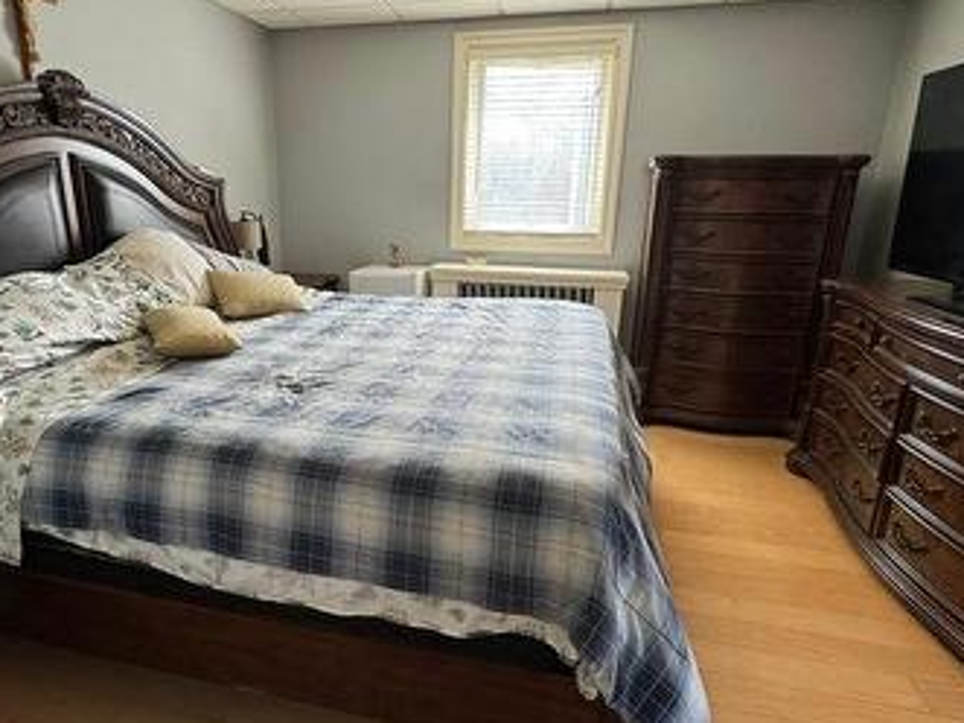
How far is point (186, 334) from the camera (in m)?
2.031
